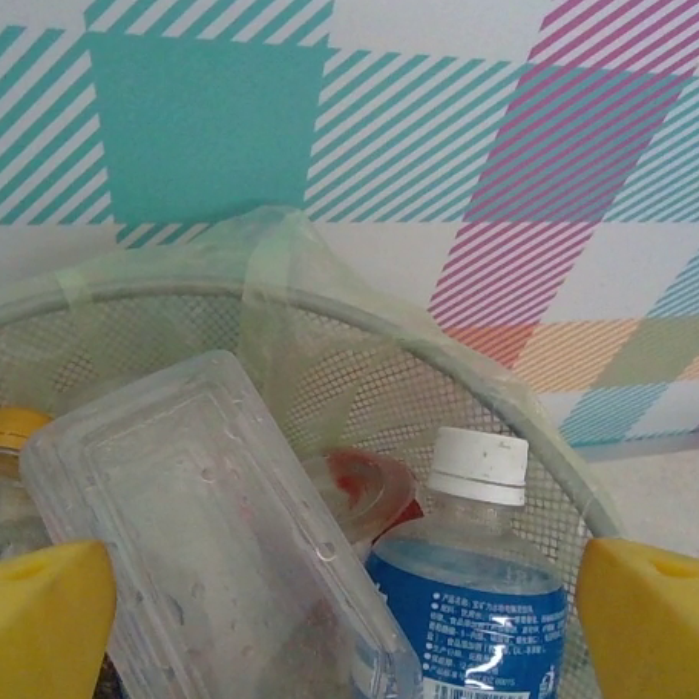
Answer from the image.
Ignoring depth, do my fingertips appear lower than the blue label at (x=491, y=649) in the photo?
no
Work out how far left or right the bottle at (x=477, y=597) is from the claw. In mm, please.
right: 38 millimeters
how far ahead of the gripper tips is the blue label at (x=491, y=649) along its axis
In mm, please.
42 millimeters
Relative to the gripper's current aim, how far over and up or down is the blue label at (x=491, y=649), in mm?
right: 40 millimeters, then down: 74 millimeters
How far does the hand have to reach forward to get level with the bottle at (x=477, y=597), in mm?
53 millimeters
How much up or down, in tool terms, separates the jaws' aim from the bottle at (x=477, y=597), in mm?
down: 66 millimeters
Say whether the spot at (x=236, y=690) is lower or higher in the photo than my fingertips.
lower
